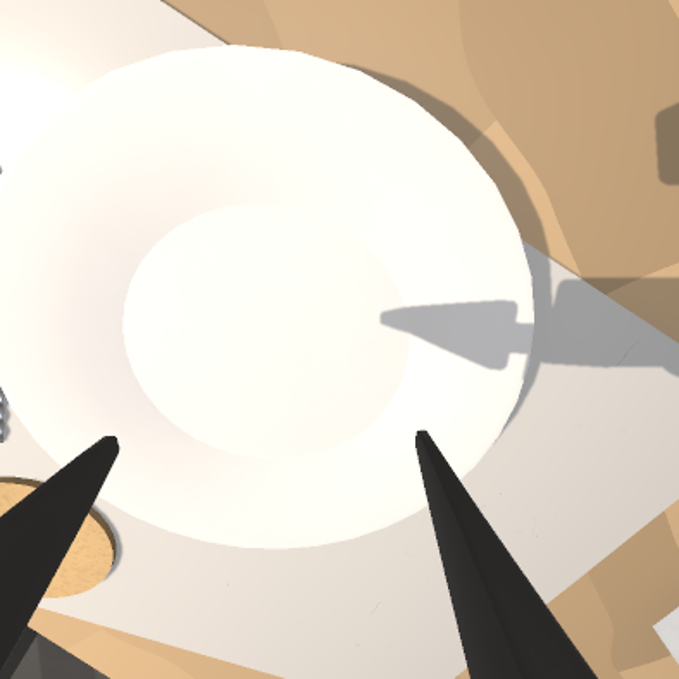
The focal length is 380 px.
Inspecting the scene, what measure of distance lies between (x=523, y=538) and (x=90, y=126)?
288 mm

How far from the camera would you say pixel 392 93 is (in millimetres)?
111

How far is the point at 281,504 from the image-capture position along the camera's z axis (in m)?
0.198

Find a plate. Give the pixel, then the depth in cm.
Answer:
(254, 293), 15.5 cm

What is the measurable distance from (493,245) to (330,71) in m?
0.080

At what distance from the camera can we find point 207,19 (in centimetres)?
11.8

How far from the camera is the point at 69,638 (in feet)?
0.884

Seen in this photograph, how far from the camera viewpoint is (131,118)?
0.116 m

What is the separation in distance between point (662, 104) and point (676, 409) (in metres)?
0.143

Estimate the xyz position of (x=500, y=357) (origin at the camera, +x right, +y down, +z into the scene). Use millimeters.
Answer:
(68, 7, 157)

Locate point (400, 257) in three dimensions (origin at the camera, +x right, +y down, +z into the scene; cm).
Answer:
(2.5, -3.3, 14.6)

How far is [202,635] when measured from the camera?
26.7 centimetres

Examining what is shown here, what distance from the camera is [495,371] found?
0.160m

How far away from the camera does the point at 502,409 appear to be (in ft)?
0.545
